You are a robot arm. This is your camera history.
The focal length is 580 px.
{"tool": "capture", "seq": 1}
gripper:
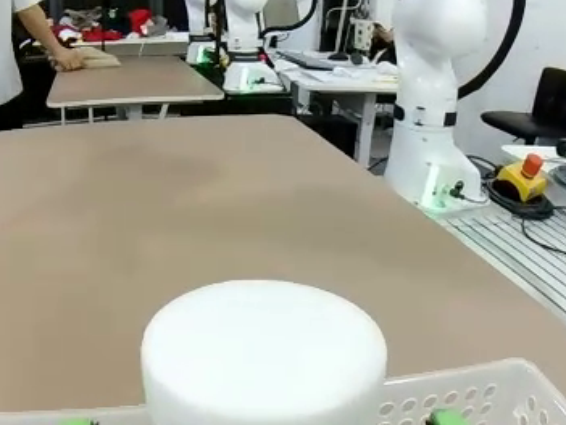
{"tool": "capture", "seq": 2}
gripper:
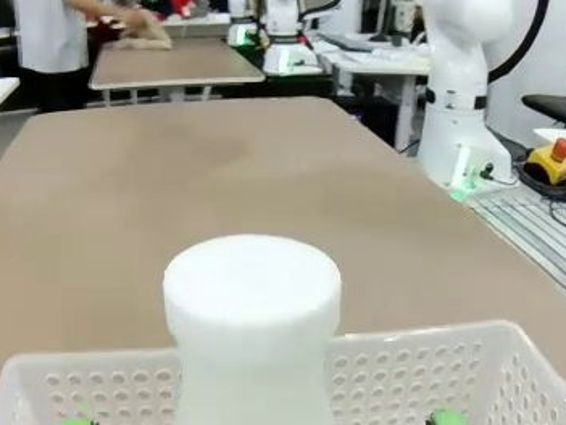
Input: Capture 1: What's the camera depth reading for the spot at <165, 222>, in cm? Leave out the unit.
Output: 61.5
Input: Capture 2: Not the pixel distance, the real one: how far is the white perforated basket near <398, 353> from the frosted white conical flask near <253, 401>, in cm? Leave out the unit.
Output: 17.9
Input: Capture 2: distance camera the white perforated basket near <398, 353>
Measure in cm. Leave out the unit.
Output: 31.2
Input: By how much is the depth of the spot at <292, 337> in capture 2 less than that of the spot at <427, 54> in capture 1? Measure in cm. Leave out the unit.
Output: 84.4
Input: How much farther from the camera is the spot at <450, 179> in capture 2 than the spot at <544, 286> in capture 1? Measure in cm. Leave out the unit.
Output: 24.7
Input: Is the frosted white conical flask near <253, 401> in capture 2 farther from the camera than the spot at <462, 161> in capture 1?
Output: no
